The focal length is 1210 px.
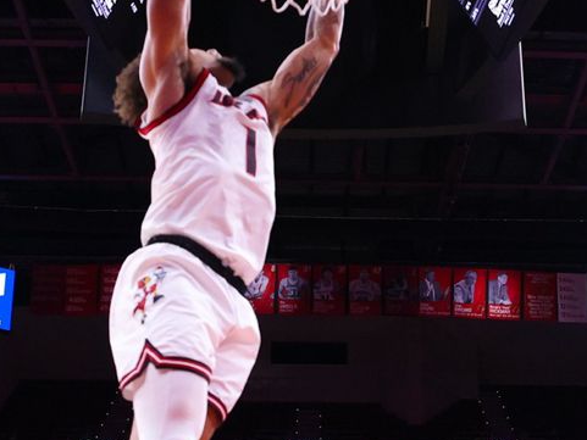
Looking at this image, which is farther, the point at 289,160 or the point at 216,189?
the point at 289,160

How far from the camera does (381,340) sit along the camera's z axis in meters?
21.5

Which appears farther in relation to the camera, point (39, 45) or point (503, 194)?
point (503, 194)

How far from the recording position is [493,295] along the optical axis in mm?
21388

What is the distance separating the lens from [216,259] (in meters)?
3.04

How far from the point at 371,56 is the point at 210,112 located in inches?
183

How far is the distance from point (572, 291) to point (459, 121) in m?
14.7

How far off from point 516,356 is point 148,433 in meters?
19.5

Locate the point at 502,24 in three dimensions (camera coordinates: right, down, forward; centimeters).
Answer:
(119, -111, 681)

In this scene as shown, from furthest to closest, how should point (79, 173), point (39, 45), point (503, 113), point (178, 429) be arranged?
point (79, 173) → point (39, 45) → point (503, 113) → point (178, 429)

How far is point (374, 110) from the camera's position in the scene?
25.1 feet

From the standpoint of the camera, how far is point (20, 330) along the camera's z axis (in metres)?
21.4

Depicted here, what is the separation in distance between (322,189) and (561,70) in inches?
218

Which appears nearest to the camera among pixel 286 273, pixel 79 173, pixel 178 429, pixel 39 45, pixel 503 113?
pixel 178 429

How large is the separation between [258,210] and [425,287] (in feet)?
59.7

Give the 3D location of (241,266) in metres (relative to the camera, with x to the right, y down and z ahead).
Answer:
(-0.13, 0.12, 3.10)

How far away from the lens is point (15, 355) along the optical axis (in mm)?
21415

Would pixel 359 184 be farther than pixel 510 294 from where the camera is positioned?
No

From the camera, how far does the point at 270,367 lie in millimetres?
21246

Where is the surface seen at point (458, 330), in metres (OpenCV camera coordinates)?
(2.94, 1.97, 21.64)

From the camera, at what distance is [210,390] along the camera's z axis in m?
3.01

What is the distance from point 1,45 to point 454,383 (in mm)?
10832

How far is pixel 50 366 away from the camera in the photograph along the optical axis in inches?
842
